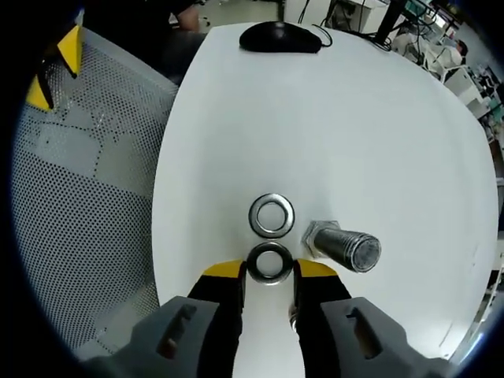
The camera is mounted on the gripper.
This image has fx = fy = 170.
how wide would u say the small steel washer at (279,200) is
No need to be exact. About 0.04 m.
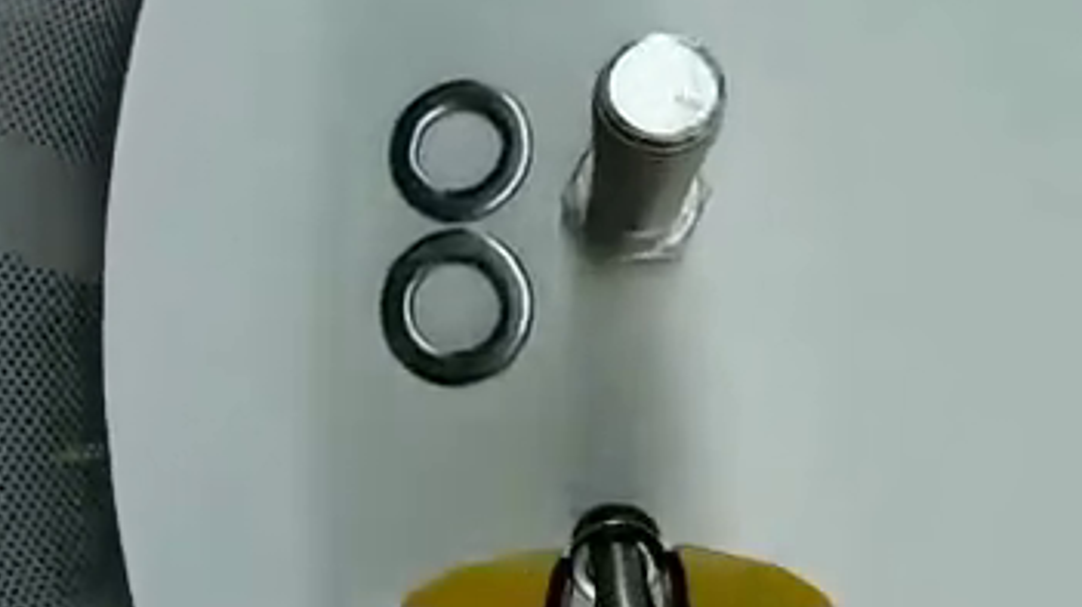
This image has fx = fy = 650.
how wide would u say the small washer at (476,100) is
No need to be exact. About 0.04 m.
